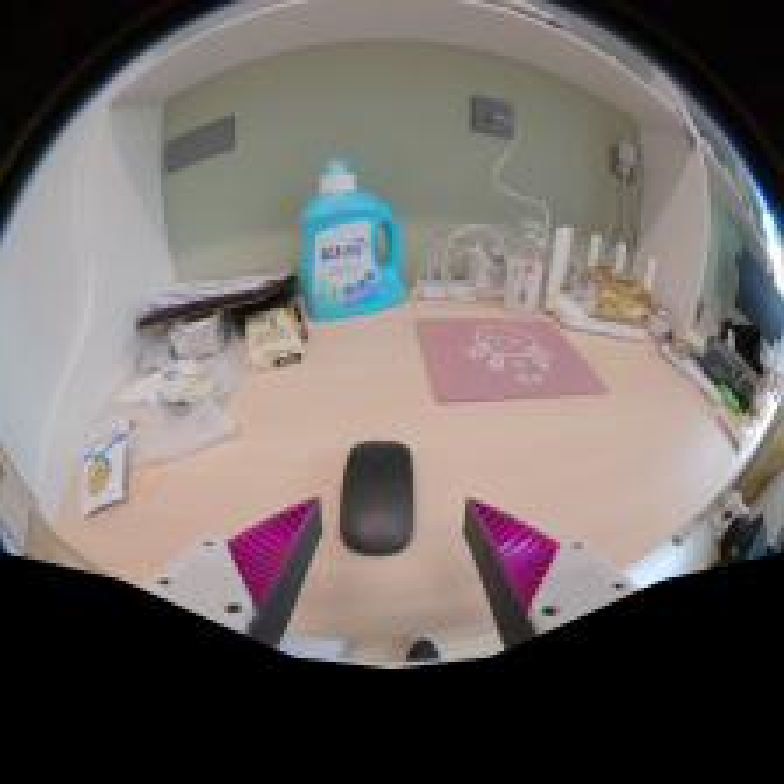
Prompt: If the rule is 'grab the blue detergent bottle at (344, 246) unless it is farther from the camera than the black computer mouse at (376, 495)', should the blue detergent bottle at (344, 246) be grabbed?
Options: no | yes
Response: no

Prompt: Making a collage where they overlap and the real depth order is kept, which of the black computer mouse at (376, 495) or the blue detergent bottle at (344, 246) goes in front?
Options: the black computer mouse | the blue detergent bottle
Response: the black computer mouse

Prompt: If you swept your eyes down from the top edge of the picture, which of the blue detergent bottle at (344, 246) or the black computer mouse at (376, 495) would you come to first?
Options: the black computer mouse | the blue detergent bottle
Response: the blue detergent bottle

